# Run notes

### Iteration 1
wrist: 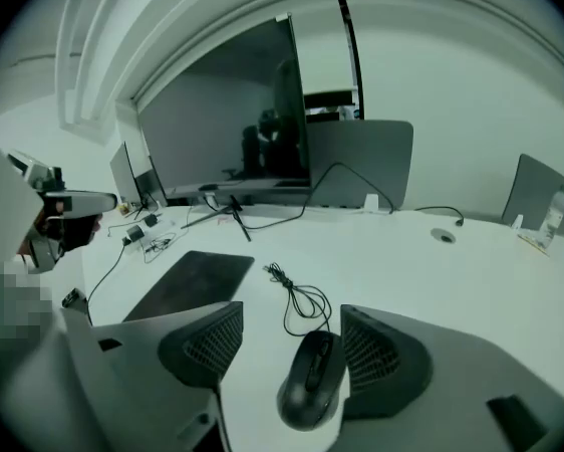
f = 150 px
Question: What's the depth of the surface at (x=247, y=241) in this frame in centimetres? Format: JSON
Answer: {"value_cm": 38.4}

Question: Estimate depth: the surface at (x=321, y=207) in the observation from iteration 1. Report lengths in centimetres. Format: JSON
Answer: {"value_cm": 48.3}

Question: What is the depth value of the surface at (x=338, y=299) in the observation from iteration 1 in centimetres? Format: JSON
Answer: {"value_cm": 21.1}


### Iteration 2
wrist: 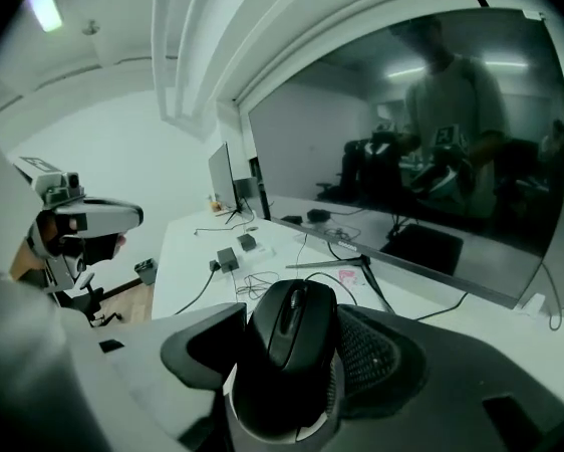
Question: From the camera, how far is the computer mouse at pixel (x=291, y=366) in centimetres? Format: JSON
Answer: {"value_cm": 7.1}

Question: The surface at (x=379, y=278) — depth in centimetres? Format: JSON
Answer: {"value_cm": 31.5}

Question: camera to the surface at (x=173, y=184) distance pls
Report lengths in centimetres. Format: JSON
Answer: {"value_cm": 181.2}

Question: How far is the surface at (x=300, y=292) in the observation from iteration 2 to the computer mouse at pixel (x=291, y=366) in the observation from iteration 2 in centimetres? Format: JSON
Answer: {"value_cm": 5.0}

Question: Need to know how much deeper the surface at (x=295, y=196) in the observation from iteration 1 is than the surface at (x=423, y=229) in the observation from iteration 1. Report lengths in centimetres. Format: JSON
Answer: {"value_cm": 19.3}

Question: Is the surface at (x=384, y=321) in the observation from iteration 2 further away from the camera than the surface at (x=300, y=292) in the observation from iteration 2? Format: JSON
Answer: {"value": false}

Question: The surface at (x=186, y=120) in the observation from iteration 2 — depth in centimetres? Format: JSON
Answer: {"value_cm": 169.4}

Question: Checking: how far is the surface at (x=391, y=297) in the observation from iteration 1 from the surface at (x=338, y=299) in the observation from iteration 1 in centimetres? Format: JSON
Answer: {"value_cm": 8.8}

